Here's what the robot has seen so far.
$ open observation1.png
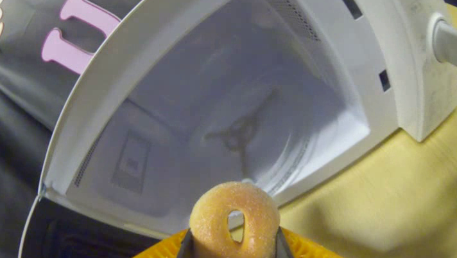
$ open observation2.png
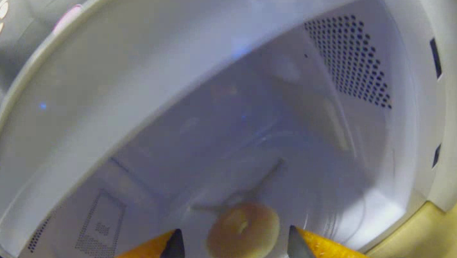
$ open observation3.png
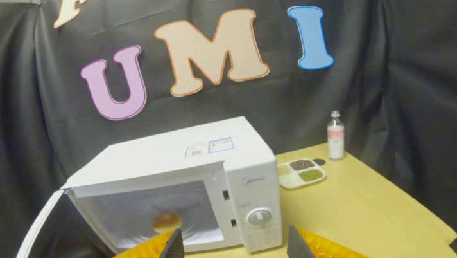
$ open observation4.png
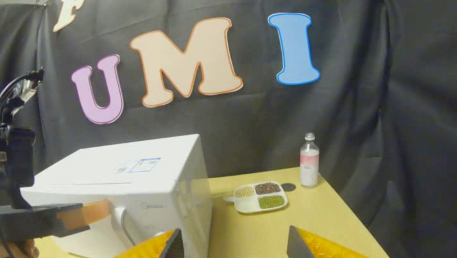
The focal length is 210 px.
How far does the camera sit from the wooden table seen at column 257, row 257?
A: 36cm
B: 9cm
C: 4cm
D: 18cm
A: 36cm
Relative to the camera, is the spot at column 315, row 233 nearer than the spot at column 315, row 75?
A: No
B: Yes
B: Yes
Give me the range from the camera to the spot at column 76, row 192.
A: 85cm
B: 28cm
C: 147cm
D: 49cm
B: 28cm
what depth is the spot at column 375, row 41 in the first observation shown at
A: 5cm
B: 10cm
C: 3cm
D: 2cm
B: 10cm
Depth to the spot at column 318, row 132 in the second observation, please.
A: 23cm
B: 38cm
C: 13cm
A: 23cm
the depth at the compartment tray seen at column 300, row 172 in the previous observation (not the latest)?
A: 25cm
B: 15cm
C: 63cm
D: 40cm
C: 63cm
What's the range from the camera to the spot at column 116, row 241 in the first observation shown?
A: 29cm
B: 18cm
B: 18cm
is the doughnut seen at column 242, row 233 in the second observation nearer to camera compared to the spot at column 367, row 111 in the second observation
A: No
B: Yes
A: No
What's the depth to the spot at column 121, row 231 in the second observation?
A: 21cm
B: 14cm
A: 21cm
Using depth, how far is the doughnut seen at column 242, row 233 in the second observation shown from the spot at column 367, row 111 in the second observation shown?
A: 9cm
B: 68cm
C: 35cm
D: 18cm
D: 18cm
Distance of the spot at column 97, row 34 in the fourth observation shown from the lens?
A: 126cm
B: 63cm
B: 63cm
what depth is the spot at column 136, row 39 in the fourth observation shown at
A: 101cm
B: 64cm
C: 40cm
B: 64cm
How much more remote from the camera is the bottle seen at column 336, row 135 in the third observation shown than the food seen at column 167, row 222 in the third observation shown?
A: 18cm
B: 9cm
A: 18cm
